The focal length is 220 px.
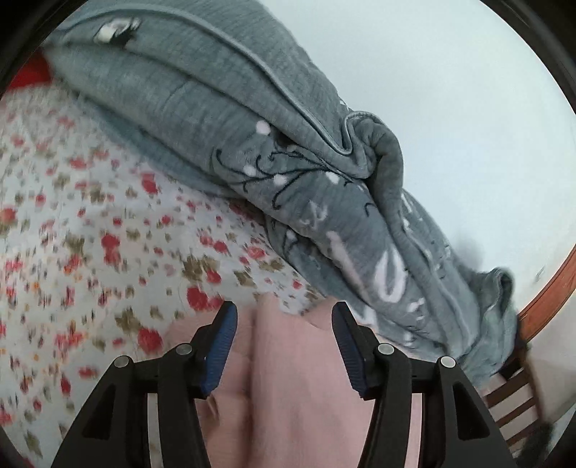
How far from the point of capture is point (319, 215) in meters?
0.25

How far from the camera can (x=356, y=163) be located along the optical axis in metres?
0.28

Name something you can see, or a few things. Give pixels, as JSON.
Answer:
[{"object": "sheet", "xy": [90, 234]}, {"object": "pink garment", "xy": [299, 378]}]

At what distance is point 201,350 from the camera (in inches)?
2.96

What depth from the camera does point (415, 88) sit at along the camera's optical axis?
394mm

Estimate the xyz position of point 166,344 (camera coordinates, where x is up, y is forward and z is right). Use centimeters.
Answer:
(-6.6, 13.0, -8.3)

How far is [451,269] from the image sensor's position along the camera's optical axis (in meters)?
0.42

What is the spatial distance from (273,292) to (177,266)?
109 mm

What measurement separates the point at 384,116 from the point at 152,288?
60.6 cm

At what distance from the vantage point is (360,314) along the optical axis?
12.56 inches

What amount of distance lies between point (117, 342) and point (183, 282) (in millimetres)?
83

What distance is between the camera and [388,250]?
11.15 inches

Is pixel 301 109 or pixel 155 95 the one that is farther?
pixel 301 109

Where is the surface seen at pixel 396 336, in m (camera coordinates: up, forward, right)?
(-0.156, 0.349, 0.205)

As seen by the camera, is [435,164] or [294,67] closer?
[294,67]

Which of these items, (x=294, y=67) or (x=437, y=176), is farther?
(x=437, y=176)

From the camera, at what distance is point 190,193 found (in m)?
0.26

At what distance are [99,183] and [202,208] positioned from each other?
132mm
